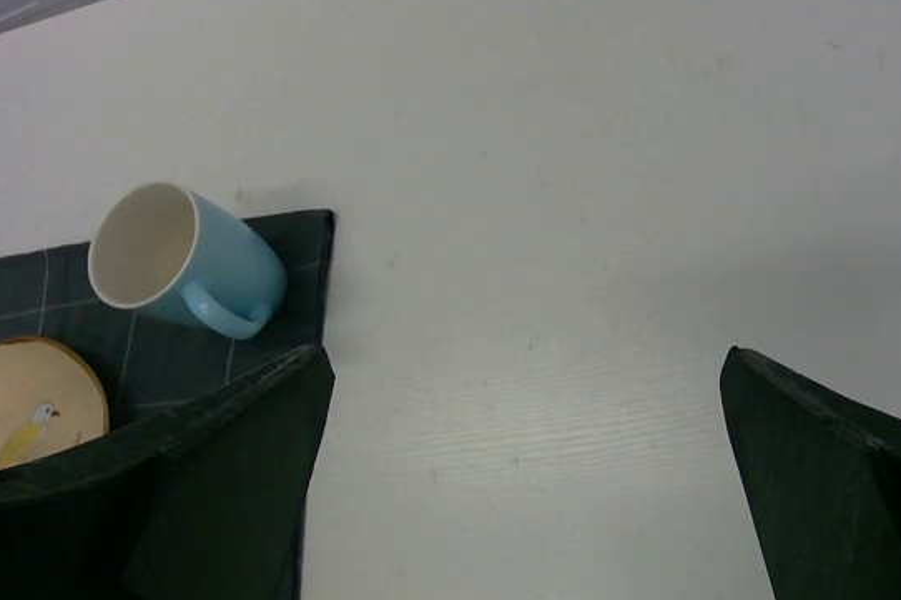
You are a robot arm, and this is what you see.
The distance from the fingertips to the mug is 30.2 centimetres.
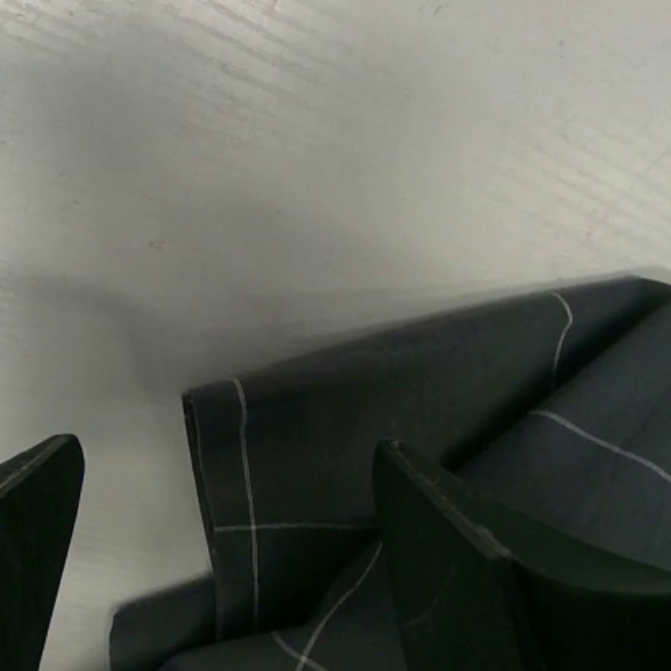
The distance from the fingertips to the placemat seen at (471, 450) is 8.2 centimetres.
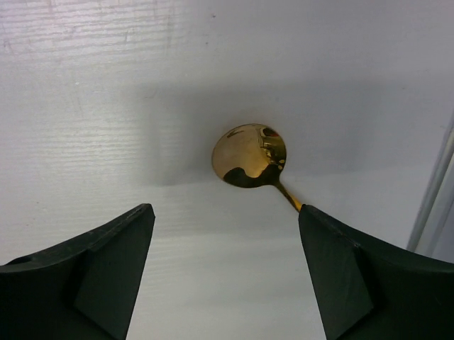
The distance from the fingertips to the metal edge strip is 15.6 centimetres.
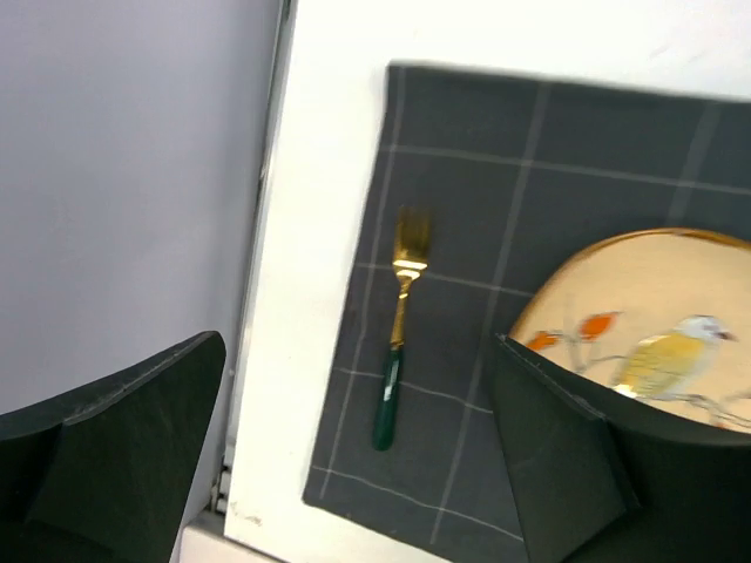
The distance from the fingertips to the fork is 20.5 centimetres.
